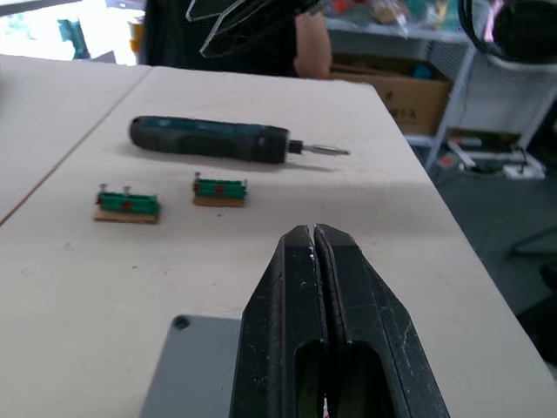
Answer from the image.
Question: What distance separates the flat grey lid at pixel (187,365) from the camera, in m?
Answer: 0.136 m

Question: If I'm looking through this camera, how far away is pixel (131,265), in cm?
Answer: 24.1 cm

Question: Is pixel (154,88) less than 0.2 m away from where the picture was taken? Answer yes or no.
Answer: no

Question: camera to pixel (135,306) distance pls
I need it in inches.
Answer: 8.5 in

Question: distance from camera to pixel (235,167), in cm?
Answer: 35.5 cm

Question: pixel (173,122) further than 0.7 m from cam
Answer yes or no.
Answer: no

